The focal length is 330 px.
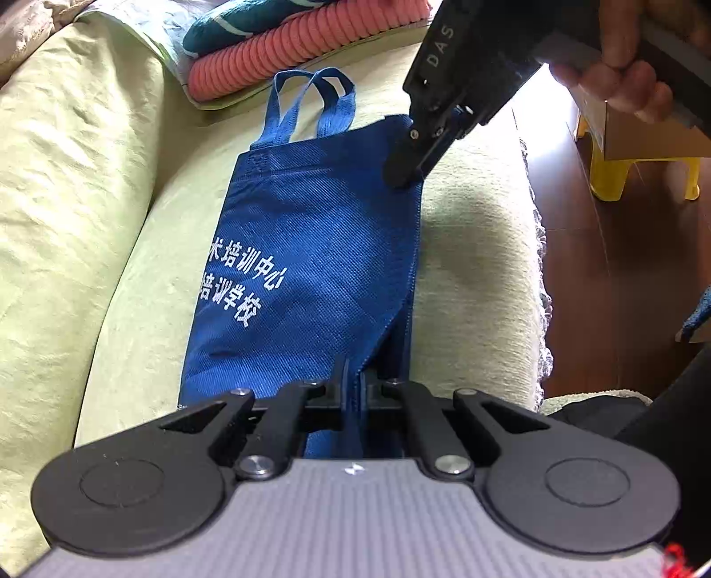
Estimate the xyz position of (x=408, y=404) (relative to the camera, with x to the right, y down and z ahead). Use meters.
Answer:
(0.014, 0.032, 0.092)

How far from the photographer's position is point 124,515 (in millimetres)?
38

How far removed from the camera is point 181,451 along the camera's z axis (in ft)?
0.20

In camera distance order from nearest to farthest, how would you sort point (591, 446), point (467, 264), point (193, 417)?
point (591, 446) → point (193, 417) → point (467, 264)

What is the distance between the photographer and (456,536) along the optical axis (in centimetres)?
4.2

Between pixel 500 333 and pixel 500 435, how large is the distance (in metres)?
0.09

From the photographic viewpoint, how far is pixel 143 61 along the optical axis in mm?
404

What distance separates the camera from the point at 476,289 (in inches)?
6.57

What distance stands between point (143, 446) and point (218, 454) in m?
0.02

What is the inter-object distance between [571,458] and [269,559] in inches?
2.51

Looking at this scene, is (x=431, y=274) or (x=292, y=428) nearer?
(x=292, y=428)

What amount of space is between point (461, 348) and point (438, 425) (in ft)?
0.28

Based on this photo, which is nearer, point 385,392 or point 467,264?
point 385,392

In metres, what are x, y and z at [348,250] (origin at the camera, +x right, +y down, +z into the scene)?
(-0.007, -0.025, 0.192)

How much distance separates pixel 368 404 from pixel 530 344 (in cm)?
9.3

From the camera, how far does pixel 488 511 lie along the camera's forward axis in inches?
1.89

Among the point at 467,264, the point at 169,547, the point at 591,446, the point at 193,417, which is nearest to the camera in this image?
the point at 169,547

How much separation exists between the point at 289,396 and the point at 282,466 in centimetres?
3.4

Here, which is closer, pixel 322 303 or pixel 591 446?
pixel 591 446

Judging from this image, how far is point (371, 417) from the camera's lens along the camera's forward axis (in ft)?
0.32

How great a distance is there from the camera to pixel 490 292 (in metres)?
0.16

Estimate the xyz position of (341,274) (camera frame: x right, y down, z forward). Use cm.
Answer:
(-1.1, -1.1, 18.9)

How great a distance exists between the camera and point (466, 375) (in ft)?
0.49
